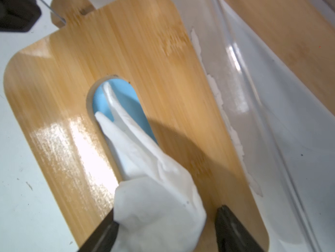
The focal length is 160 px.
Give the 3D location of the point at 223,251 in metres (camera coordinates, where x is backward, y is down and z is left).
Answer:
(-0.089, 0.062, -0.030)

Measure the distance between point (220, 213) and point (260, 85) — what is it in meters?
0.131

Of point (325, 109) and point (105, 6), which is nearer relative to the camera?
point (105, 6)

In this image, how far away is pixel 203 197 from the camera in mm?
97

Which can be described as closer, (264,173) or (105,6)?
(105,6)

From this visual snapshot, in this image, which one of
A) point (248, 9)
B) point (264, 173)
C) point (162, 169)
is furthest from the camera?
point (264, 173)

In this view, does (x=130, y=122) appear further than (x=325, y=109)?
No

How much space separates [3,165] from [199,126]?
209mm

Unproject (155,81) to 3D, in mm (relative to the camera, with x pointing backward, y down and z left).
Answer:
(-94, -24, 7)

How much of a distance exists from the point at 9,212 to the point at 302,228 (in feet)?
1.003

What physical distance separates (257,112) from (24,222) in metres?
0.265

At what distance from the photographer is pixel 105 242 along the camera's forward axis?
0.073 metres

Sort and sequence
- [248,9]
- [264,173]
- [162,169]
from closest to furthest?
[162,169], [248,9], [264,173]

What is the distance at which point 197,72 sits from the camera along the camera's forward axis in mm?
94

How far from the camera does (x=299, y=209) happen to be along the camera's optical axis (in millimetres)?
171

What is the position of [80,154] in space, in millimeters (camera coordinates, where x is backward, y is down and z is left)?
(-95, 15, 50)

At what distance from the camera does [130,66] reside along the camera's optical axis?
0.307ft

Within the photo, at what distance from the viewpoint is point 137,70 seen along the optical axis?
94mm

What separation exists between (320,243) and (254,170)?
9.9 cm

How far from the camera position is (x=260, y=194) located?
171 mm

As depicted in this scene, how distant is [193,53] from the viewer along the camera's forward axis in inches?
3.71

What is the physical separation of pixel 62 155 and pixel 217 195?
9.3 centimetres

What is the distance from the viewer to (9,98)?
3.78 inches
